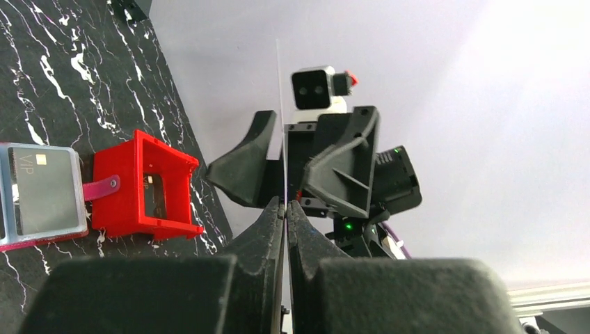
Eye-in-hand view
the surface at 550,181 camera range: 618 mm
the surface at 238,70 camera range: 643 mm
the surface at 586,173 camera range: 603 mm
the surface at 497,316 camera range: 30 mm
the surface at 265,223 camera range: 108 mm
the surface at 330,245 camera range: 88 mm
